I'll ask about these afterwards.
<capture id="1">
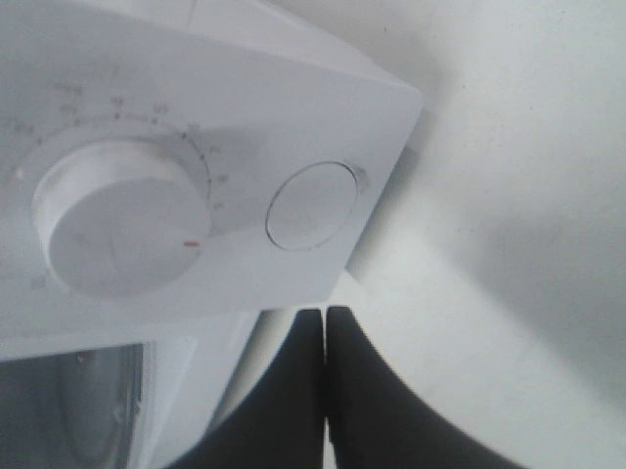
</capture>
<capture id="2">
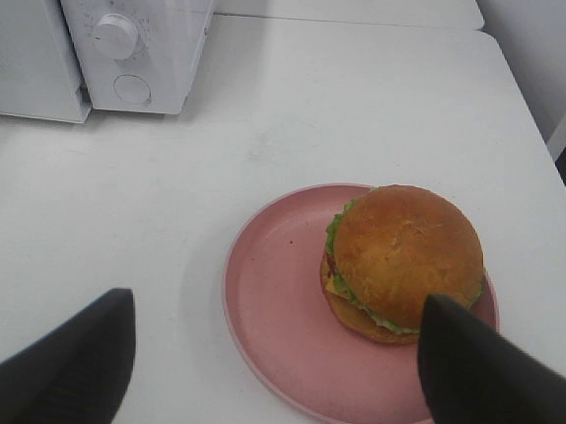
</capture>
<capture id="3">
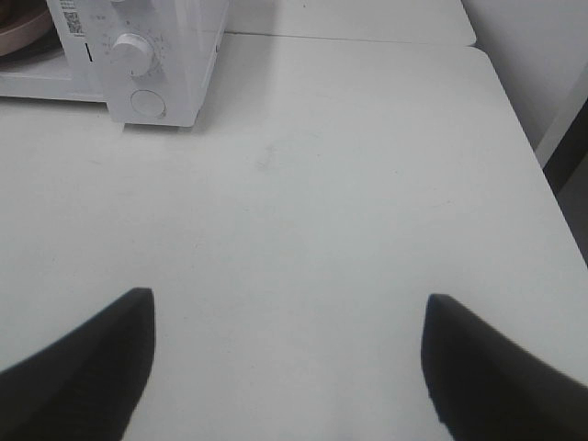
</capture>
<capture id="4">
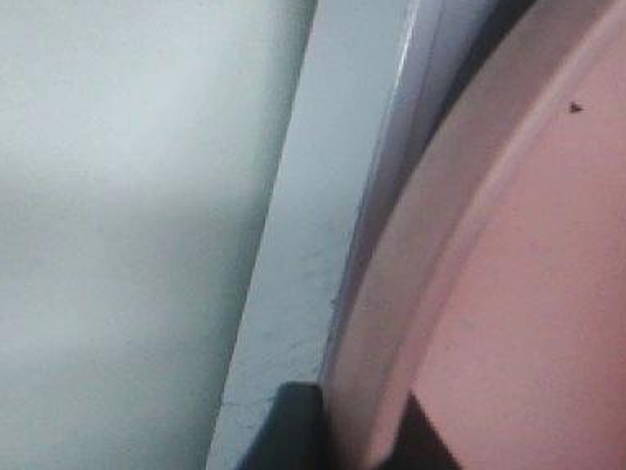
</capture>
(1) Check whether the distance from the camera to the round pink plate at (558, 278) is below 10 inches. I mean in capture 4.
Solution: yes
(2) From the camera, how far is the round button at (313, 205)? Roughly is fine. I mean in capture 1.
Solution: around 6 inches
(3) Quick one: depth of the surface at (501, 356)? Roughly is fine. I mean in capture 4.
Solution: around 5 inches
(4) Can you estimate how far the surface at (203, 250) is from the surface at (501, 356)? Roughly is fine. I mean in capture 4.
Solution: around 3 inches
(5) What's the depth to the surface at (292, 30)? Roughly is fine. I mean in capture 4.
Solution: around 7 inches
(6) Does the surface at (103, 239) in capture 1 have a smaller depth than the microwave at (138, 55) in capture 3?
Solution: yes
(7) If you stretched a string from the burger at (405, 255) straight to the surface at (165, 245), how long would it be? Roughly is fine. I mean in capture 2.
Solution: around 8 inches
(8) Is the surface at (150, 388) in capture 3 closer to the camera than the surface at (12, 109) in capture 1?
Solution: no
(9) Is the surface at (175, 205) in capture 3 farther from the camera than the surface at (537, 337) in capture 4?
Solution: yes
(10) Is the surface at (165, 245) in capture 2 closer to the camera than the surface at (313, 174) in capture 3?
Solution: yes
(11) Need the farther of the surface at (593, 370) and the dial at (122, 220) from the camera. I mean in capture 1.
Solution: the surface at (593, 370)
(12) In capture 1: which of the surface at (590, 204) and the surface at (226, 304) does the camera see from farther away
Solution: the surface at (226, 304)
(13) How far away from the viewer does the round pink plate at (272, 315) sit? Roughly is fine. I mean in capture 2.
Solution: around 15 inches
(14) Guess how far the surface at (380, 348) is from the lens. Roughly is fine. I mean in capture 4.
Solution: around 4 inches
